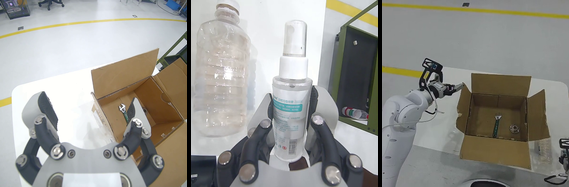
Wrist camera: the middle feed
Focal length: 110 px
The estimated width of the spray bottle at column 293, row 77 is 35 millimetres.
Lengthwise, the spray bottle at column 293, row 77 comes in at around 137 millimetres.
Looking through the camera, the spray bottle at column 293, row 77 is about 99 millimetres away.
